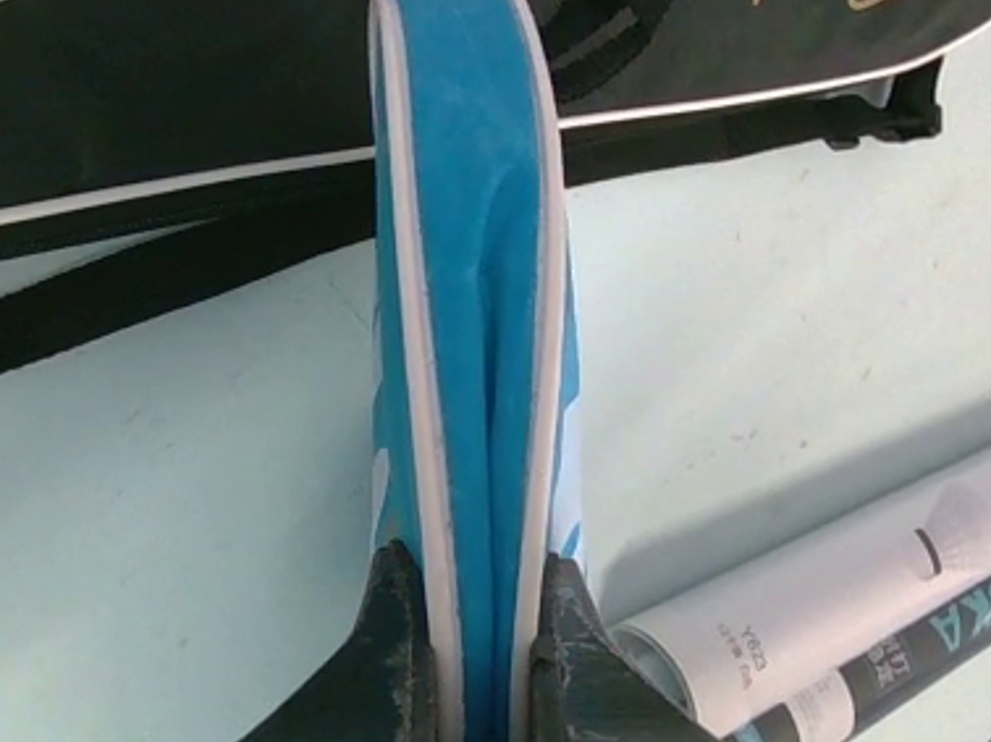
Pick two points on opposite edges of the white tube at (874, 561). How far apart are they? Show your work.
Physical size ≈ 6.0 cm
Edge pixels: (853, 515), (903, 622)
Size in pixels = √((903 − 853)² + (622 − 515)²) = 118 px
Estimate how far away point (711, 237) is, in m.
0.400
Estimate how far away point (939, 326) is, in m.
0.546
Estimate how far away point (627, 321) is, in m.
0.391
